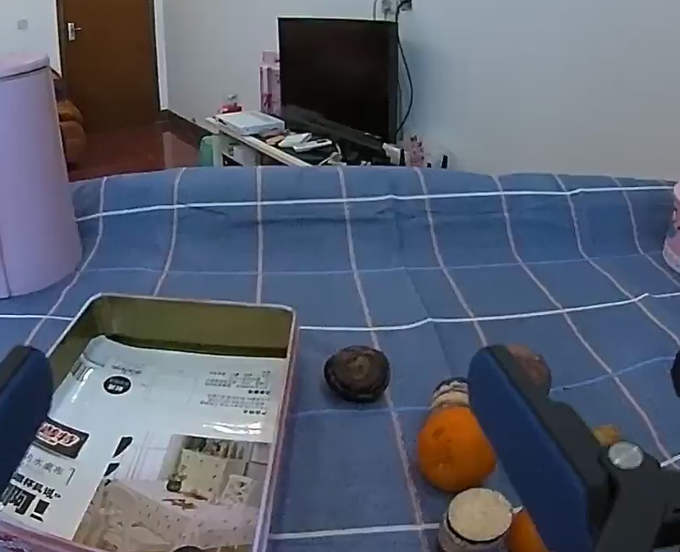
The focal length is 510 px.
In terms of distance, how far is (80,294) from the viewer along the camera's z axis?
0.411m

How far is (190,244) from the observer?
0.494 metres

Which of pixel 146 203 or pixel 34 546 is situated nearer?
pixel 34 546

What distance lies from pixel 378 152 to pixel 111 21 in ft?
10.594

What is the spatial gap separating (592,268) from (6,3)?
4340 millimetres

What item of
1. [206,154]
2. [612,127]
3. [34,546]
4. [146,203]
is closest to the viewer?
[34,546]

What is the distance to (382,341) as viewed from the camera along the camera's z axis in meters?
0.385

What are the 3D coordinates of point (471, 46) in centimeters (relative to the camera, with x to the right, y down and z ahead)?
(45.9, -73.4, 149.6)

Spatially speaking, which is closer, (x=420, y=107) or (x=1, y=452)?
(x=1, y=452)

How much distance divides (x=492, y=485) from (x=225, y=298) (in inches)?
10.56

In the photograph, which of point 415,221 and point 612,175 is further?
point 612,175

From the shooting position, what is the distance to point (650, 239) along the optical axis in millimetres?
539

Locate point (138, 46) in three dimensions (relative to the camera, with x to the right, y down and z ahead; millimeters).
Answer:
(-1729, -1994, 3790)

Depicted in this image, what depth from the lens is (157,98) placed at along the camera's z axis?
4.106 meters

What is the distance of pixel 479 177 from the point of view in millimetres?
550

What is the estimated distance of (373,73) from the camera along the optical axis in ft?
5.604

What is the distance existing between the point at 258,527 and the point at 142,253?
1.184ft

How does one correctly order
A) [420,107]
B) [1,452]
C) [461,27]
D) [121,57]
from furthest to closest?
[121,57], [420,107], [461,27], [1,452]

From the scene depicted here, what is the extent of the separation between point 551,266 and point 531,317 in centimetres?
10.4

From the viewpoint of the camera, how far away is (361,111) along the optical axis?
6.024ft

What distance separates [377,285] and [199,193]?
0.213m

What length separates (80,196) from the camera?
20.22 inches

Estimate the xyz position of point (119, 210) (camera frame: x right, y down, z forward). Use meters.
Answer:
(-0.240, -0.069, 0.508)
